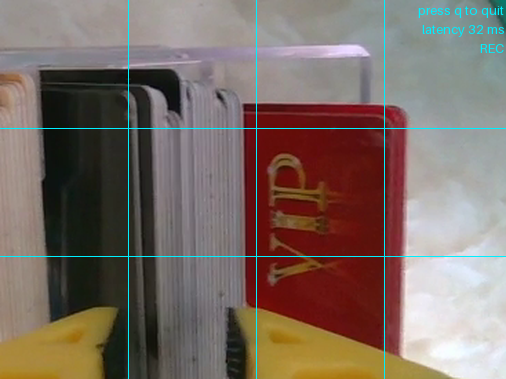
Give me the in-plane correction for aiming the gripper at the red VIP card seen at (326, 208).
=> Right by 0.031 m, up by 0.009 m
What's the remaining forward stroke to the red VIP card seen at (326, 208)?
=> 0.025 m
